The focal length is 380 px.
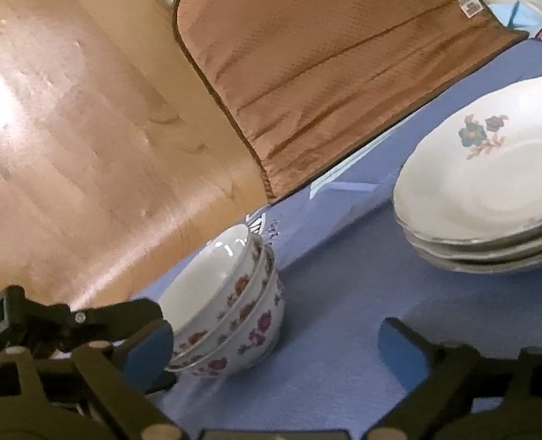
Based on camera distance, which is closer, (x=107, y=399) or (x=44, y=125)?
(x=107, y=399)

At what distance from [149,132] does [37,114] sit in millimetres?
196

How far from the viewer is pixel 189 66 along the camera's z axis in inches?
17.72

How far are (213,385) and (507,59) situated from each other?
13.75 inches

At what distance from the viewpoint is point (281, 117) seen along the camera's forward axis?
1.491 feet

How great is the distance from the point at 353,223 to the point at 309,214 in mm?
69

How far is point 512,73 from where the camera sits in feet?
0.79

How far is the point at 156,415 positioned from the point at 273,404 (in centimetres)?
10.1

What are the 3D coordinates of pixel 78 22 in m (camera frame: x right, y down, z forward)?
(-0.263, -0.274, 0.418)

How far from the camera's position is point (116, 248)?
57.2 cm

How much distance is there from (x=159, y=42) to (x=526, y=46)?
0.42 m

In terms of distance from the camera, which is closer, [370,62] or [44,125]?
[370,62]

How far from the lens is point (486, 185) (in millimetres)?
148

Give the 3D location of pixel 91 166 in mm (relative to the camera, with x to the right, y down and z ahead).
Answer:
(-269, -83, 518)

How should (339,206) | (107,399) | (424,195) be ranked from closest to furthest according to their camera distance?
(107,399) < (424,195) < (339,206)

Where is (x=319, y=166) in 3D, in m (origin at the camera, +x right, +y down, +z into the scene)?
(0.052, -0.059, 0.409)

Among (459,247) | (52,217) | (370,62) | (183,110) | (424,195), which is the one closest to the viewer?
(459,247)

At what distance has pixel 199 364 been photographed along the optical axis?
6.45 inches

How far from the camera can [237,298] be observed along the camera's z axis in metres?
0.16

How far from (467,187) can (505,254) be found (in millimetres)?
57

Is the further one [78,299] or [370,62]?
[78,299]

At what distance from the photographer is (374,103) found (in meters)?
0.42

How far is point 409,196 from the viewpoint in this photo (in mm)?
157
